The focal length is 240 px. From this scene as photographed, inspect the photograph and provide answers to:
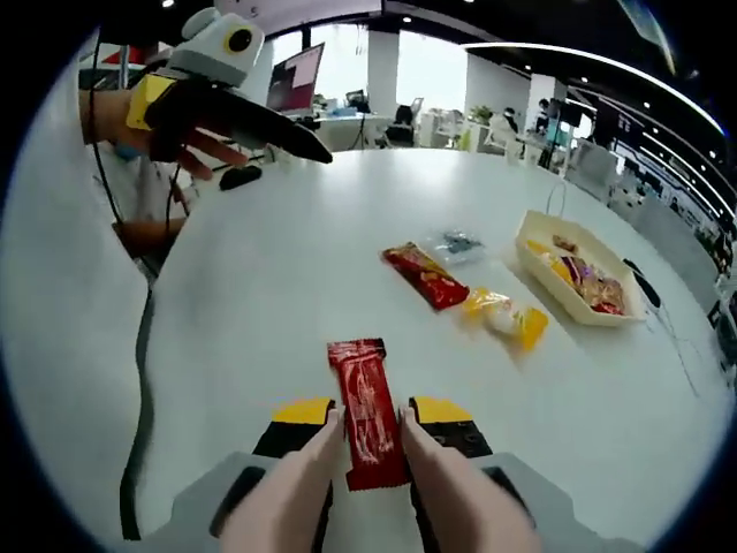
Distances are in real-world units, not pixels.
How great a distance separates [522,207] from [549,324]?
0.27 meters

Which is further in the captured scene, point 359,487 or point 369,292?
point 369,292

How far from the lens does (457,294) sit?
209mm

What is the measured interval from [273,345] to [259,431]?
8.5 cm

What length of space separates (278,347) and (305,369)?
0.04m

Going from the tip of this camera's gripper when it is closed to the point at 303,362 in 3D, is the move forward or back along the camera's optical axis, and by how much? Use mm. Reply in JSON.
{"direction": "forward", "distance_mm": 62}

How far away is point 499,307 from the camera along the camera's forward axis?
17.4 cm

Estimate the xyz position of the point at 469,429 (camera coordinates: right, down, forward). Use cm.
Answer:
(3.5, 5.3, 7.3)

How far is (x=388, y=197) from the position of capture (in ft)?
1.51

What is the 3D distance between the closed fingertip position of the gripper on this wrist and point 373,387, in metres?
0.01

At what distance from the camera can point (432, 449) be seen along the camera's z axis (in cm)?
6.3

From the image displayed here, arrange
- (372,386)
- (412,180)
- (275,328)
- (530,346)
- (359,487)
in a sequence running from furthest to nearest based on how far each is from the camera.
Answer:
(412,180) > (275,328) > (530,346) > (372,386) > (359,487)

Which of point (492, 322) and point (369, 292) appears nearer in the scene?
point (492, 322)

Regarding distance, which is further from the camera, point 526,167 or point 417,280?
point 526,167

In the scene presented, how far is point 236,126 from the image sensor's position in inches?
4.16

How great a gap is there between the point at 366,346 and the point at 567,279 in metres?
0.21

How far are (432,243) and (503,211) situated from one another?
16.5 cm

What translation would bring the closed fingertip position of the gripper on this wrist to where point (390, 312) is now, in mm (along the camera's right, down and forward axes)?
(5, -31, 91)

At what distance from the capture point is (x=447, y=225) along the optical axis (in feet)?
1.10

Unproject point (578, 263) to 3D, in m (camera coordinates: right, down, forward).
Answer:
(0.228, -0.025, 0.199)

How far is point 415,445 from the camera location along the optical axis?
2.88 inches

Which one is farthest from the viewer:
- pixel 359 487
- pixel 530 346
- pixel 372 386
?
pixel 530 346

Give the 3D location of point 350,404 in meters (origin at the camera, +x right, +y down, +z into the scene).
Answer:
(-0.012, 0.063, 0.118)

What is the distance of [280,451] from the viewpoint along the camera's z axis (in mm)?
60

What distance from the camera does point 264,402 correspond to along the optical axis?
0.529 feet

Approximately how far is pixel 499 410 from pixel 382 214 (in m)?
0.34

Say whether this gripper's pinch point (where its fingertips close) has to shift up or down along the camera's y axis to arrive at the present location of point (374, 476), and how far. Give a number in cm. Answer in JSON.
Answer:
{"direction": "down", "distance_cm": 3.2}
